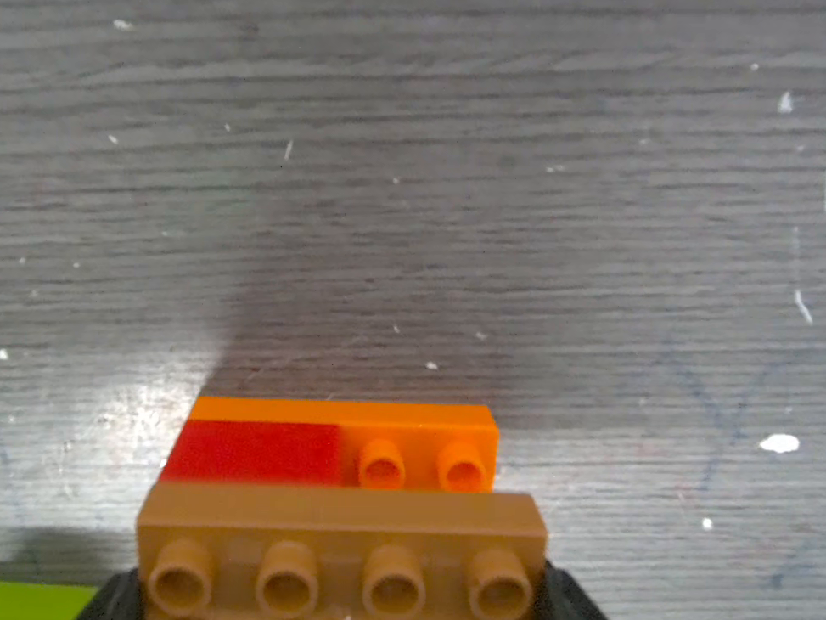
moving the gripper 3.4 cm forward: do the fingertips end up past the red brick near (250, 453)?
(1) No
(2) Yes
(2) Yes
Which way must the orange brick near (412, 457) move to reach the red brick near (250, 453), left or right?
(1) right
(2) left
(2) left
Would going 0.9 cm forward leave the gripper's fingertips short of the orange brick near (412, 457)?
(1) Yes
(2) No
(1) Yes
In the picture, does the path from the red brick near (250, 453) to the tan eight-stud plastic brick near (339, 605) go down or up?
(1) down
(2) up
(1) down
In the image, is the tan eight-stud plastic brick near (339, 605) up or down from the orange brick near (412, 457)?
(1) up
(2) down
(2) down
